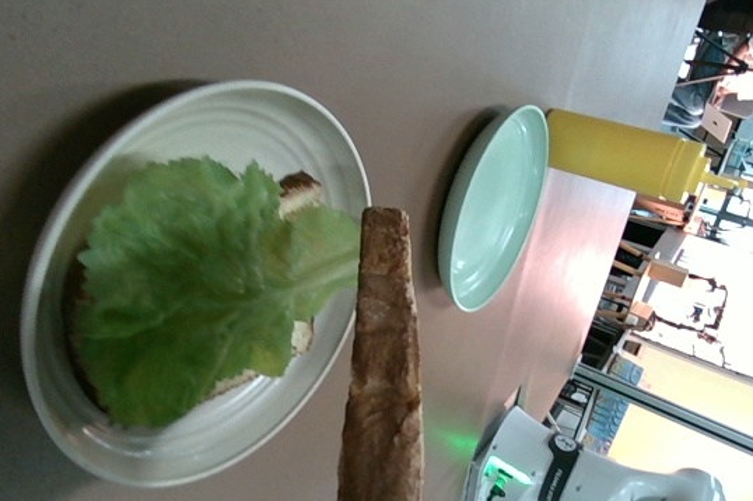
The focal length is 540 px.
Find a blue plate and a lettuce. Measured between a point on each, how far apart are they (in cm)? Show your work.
Blue plate: pixel (500, 179), depth ~ 53.1 cm
Lettuce: pixel (200, 279), depth ~ 21.9 cm
Difference in the image plane ~ 21.2 cm
Depth difference = 53.1 - 21.9 = 31.2 cm
Straight-line distance = sqrt(difference in the image plane**2 + depth difference**2) = sqrt(21.2**2 + 31.2**2) = 37.7 cm
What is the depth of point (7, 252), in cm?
19.0
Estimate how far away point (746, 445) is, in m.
1.39
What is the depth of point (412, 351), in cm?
13.8
